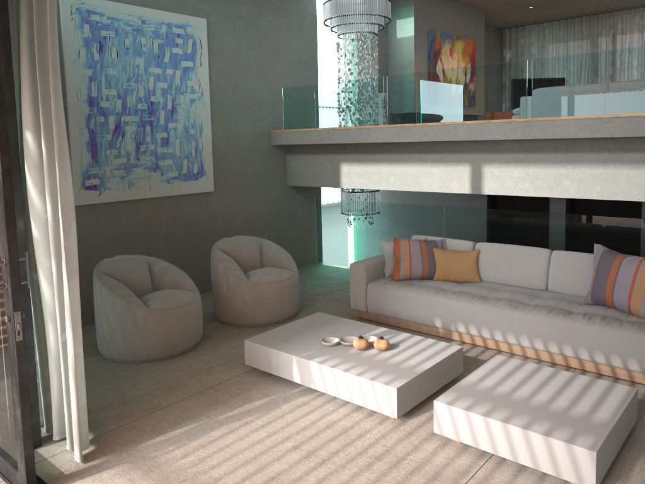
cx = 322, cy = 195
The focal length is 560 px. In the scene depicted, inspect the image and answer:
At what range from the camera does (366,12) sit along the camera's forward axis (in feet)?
25.4

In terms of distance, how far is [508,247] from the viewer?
534 cm

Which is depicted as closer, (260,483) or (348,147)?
(260,483)

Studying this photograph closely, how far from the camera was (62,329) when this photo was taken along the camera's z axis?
323 centimetres

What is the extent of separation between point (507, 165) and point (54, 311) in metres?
4.34

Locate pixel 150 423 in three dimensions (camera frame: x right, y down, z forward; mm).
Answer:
(-1118, 1487, 3624)

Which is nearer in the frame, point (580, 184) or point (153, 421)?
point (153, 421)

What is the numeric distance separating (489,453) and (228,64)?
529 cm

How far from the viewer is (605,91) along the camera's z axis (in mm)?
4968

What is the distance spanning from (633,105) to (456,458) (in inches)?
135

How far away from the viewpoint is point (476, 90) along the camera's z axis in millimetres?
5756

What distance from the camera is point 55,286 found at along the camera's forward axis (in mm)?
3190

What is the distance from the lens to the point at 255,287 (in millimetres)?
5439

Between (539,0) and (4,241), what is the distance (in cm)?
1018

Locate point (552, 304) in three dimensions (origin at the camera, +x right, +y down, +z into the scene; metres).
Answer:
(1.92, 0.91, 4.65)

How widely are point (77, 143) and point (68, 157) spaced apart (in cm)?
255

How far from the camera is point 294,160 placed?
766cm

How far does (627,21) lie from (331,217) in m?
7.89

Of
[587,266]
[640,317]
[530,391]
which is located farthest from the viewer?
[587,266]

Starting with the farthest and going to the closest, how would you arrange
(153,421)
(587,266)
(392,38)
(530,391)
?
(392,38)
(587,266)
(153,421)
(530,391)

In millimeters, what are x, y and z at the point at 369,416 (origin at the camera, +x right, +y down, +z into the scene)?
(307, 1449, 3642)

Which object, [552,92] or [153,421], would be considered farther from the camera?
[552,92]

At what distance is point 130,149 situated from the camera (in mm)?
5928
